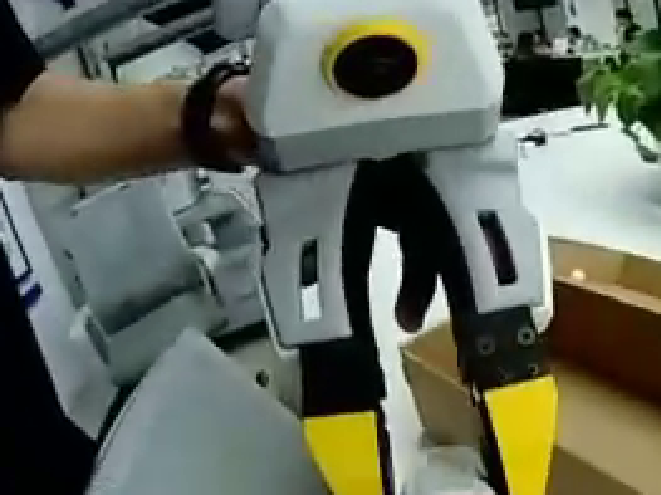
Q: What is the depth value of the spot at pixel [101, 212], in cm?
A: Looks like 205.9cm.
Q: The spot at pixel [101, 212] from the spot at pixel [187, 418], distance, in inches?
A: It comes to 75.6in.
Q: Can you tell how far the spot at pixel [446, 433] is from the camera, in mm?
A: 396mm.
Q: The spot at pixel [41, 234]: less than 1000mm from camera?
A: No
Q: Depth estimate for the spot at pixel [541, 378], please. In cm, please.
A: The depth is 12.8cm.
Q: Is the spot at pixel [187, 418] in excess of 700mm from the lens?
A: No
